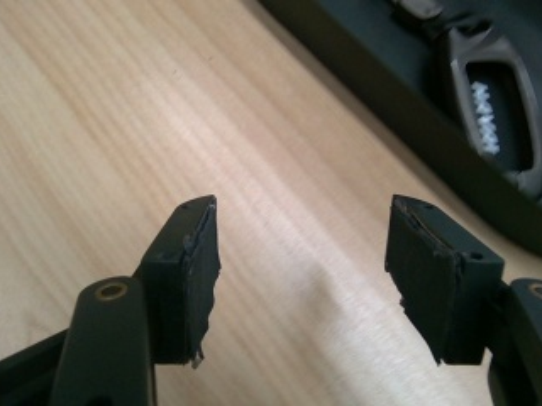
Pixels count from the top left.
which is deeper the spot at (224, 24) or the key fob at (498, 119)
the spot at (224, 24)
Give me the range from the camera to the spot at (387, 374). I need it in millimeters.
Looks like 138 mm.
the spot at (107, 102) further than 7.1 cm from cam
yes
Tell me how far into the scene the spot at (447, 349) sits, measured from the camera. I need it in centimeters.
Somewhere near 7.2 cm.
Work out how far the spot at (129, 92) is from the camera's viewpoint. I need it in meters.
About 0.172 m from the camera.
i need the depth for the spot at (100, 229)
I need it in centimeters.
15.0 cm, roughly.
